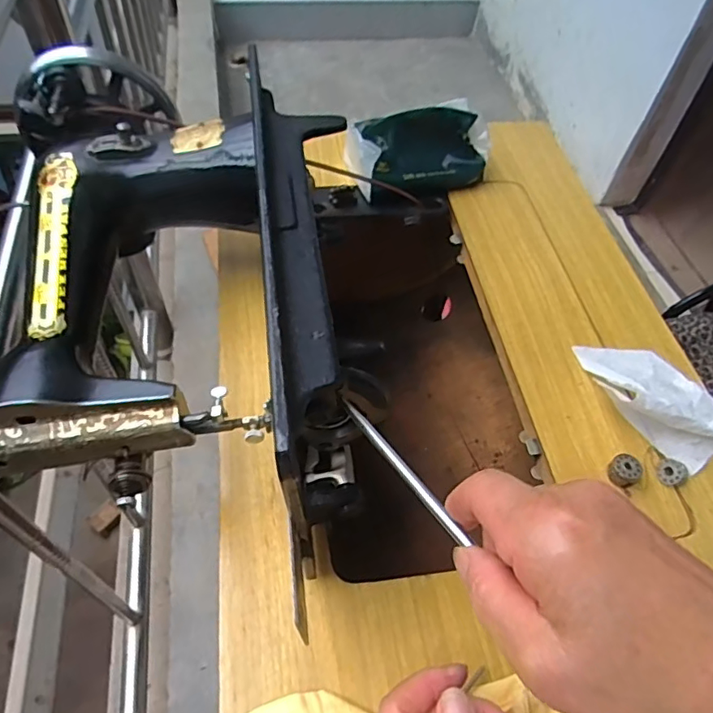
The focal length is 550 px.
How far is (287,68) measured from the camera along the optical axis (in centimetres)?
211.7

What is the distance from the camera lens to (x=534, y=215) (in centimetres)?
62.0

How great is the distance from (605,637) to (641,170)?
5.636ft

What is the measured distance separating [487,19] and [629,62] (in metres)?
0.891

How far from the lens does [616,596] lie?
16.9 centimetres

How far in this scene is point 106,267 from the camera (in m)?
0.422

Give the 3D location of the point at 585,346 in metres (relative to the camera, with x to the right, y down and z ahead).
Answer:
(0.214, -0.009, 0.513)

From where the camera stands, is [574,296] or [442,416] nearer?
[574,296]

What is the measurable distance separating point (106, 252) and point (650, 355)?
0.479 meters

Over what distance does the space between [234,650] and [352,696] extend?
0.254 ft

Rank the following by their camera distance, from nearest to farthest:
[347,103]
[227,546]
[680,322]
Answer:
[227,546]
[680,322]
[347,103]

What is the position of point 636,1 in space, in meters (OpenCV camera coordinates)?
(0.775, -0.984, 1.521)

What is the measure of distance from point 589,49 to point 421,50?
79.3cm

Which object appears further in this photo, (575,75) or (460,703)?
(575,75)

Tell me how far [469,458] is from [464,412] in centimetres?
5.8

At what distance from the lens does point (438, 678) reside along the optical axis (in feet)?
0.920

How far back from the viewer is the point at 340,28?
227.4cm

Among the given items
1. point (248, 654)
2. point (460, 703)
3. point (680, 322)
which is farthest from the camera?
point (680, 322)

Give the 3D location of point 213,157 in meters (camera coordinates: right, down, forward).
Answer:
(-0.109, -0.151, 0.417)

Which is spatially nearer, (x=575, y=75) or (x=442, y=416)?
(x=442, y=416)

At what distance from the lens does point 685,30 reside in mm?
1338

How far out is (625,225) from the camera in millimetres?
1654

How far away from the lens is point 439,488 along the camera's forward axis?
63.3 centimetres
